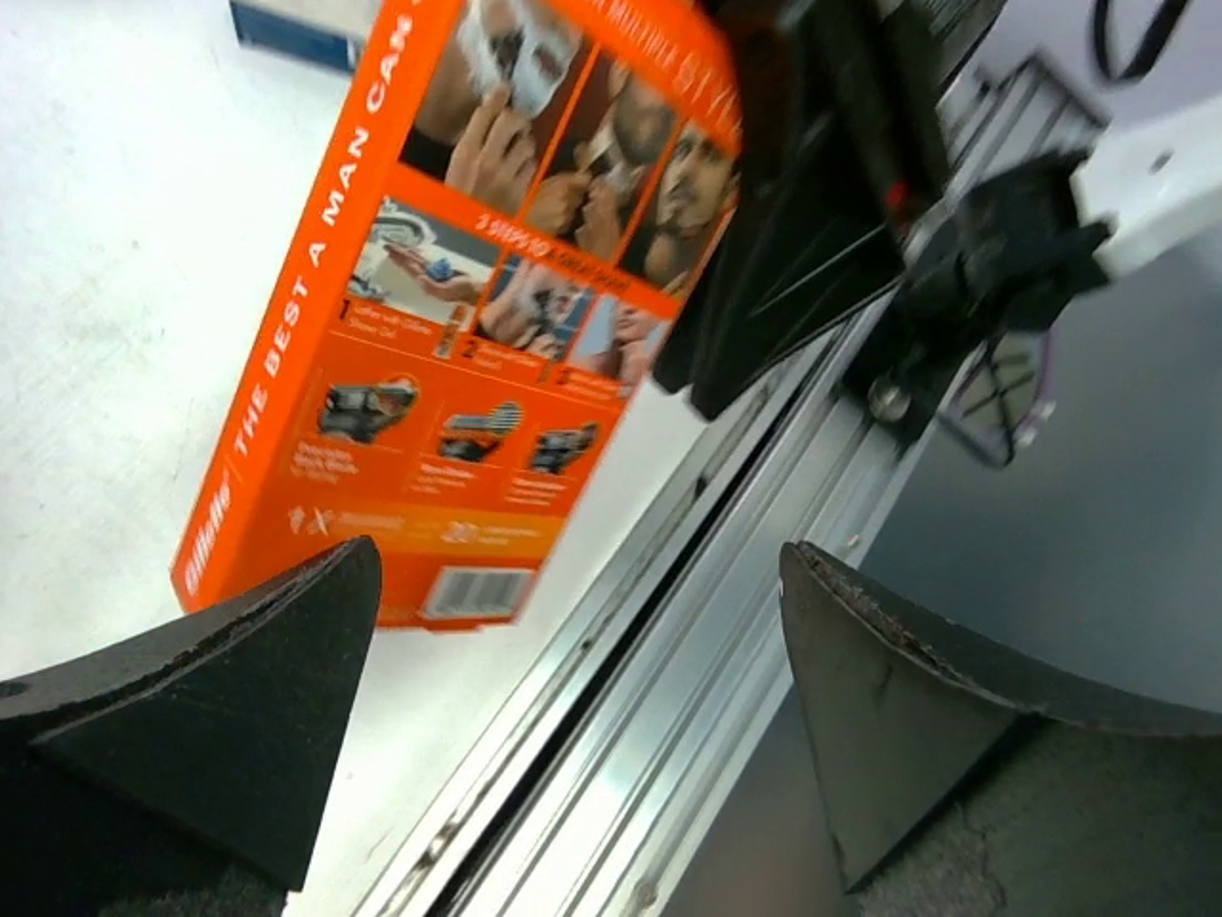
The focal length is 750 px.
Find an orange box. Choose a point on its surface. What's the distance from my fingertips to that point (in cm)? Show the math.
Where the fingertips would meet: pixel (581, 553), depth ≈ 14.9 cm
Orange box: pixel (524, 195), depth ≈ 16.8 cm
Ahead = object depth - fingertip depth = 16.8 - 14.9 = 1.9 cm
Right of the fingertips ≈ -1.4 cm
Down from the fingertips ≈ -7.8 cm
Distance = sqrt(ahead^2 + right^2 + down^2) = sqrt(1.9^2 + (-1.4)^2 + (-7.8)^2) = 8.1 cm
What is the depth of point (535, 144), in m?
0.163
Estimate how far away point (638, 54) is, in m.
0.165
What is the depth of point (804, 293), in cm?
23.3
